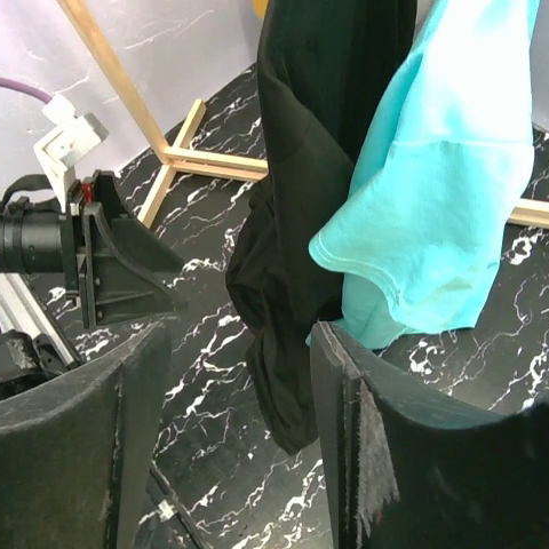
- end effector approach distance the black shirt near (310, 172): 5.3 inches
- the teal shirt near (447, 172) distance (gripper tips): 5.4 inches
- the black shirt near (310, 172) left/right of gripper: Right
